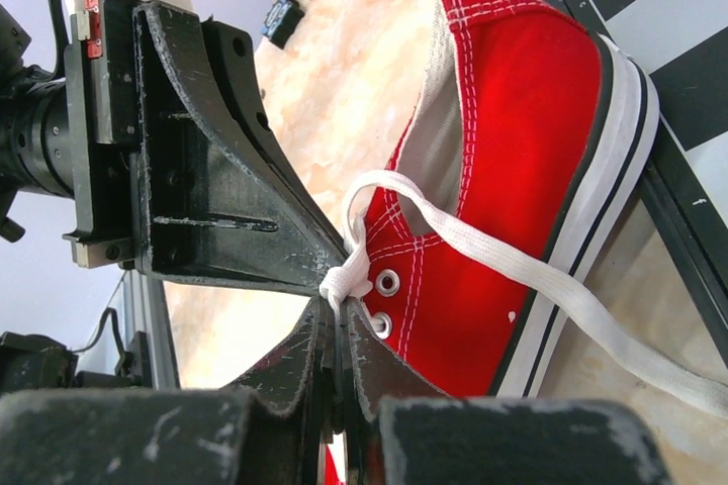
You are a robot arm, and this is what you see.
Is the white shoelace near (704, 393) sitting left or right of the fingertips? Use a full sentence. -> Aligning the TCP with the white shoelace near (704, 393) requires a shift to the right.
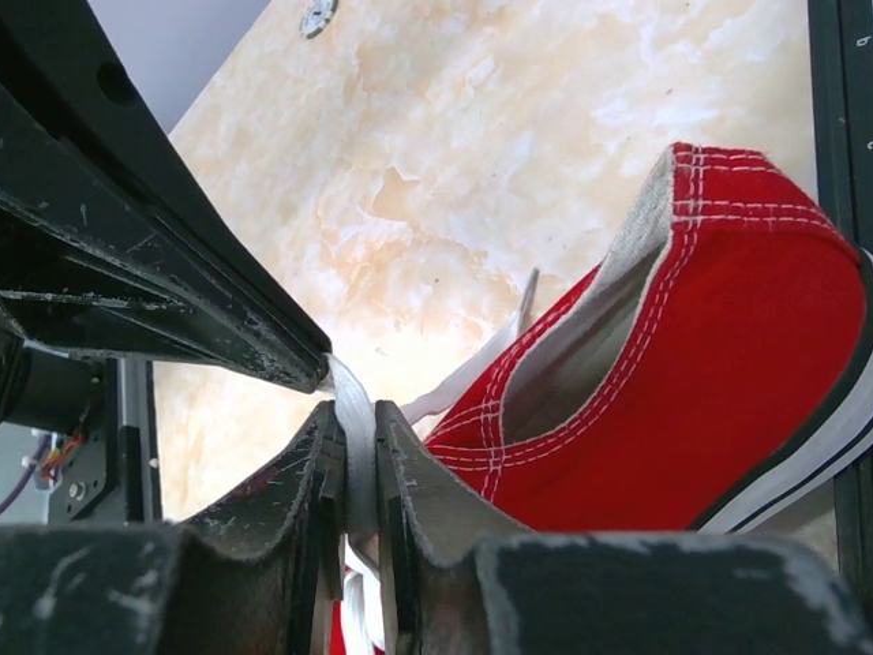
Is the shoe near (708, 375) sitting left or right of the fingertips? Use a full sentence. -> Aligning the TCP with the shoe near (708, 375) requires a shift to the right.
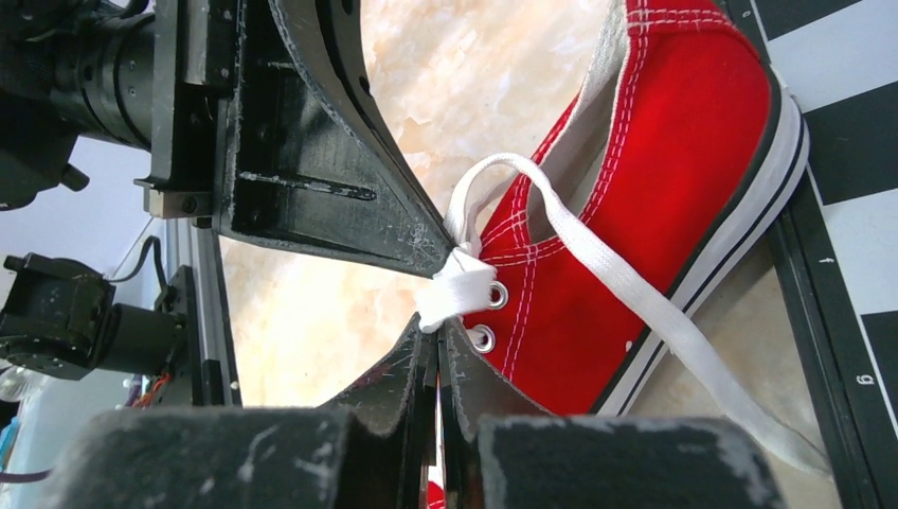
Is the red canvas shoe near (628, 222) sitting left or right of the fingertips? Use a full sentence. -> Aligning the TCP with the red canvas shoe near (628, 222) requires a shift to the right.
